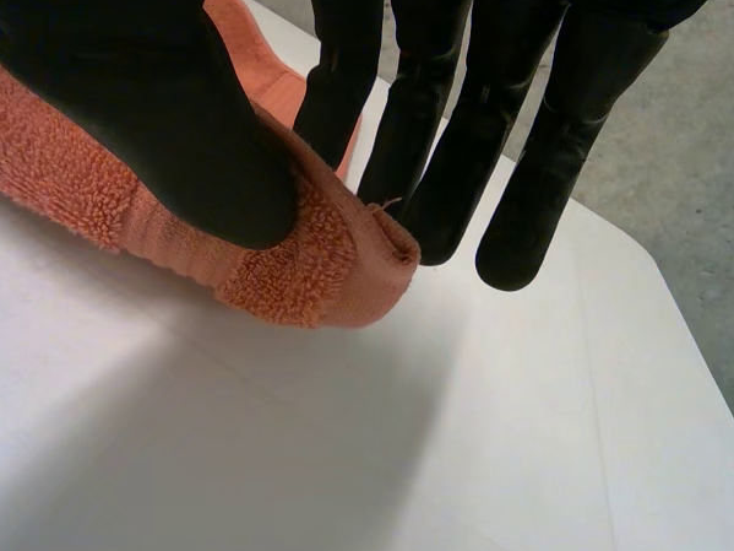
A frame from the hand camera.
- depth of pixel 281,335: 6.7in
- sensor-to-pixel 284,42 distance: 21.7in
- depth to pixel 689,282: 24.5in
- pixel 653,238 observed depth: 24.2in
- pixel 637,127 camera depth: 22.3in
